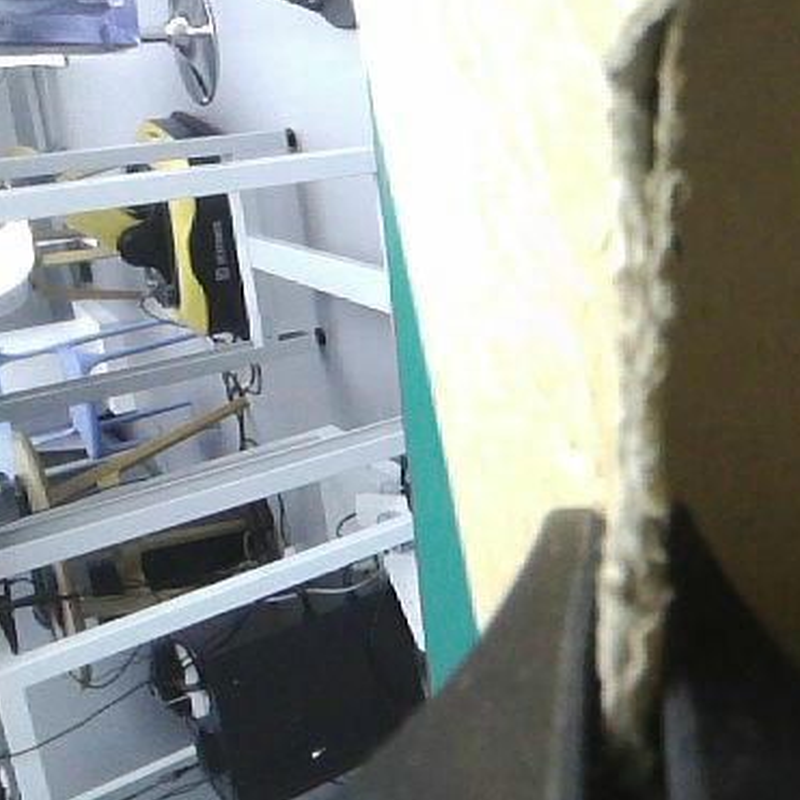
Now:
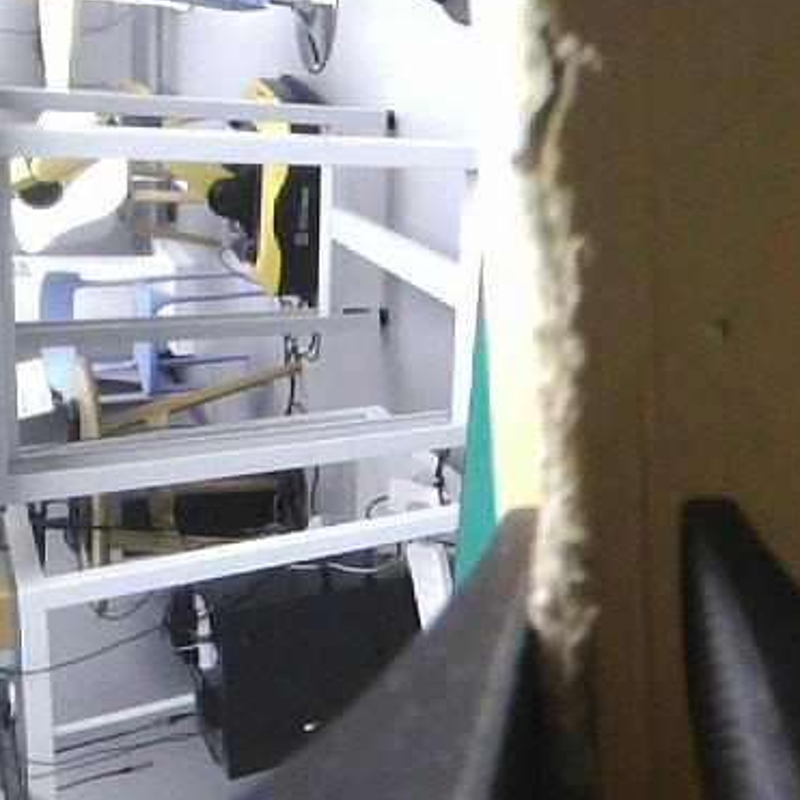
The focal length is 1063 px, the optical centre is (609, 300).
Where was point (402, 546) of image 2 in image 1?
[378, 559]
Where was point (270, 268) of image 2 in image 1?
[196, 309]
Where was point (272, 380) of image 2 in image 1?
[219, 420]
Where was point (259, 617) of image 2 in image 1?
[246, 655]
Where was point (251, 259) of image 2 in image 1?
[174, 303]
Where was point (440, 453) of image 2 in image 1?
[401, 460]
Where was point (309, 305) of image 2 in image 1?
[242, 338]
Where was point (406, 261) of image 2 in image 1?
[333, 276]
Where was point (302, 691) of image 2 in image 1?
[302, 720]
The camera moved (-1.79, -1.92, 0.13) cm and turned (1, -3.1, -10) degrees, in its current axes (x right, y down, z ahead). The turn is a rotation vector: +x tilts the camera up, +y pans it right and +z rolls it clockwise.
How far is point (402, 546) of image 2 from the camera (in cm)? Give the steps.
Match in image 1: (378, 559)
Lens distortion: small
Without the rotation = (378, 559) rotated by (-1, 3.1, 10) degrees = (394, 537)
Parallax in y = 537 - 546 = -9 px, too small to triangulate
Depth by eye ≈ 234.4 cm
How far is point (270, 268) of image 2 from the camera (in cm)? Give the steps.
Match in image 1: (196, 309)
Lens distortion: small
Without the rotation = (196, 309) rotated by (-1, 3.1, 10) degrees = (264, 262)
Parallax in x = 264 - 270 = -6 px, too small to triangulate
Depth by eye ≈ 334.1 cm
